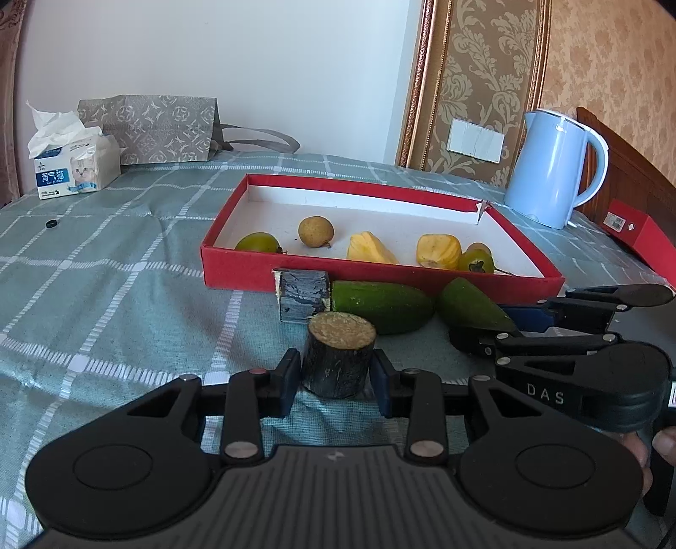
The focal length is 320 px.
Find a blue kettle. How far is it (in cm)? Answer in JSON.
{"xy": [553, 169], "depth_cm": 48.2}
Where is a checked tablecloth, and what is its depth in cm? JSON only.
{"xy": [105, 296], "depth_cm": 18.8}
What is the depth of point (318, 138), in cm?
77.8
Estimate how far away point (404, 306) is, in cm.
19.3
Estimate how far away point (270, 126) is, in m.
0.742
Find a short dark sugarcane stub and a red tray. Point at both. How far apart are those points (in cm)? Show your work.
Short dark sugarcane stub: at (339, 360), depth: about 13.4 cm
Red tray: at (380, 272), depth: about 21.2 cm
Offset in the image plane: about 5.0 cm
Depth offset = 21.2 - 13.4 = 7.8 cm
Distance = sqrt(offset in the image plane^2 + depth offset^2) = sqrt(5.0^2 + 7.8^2) = 9.3 cm
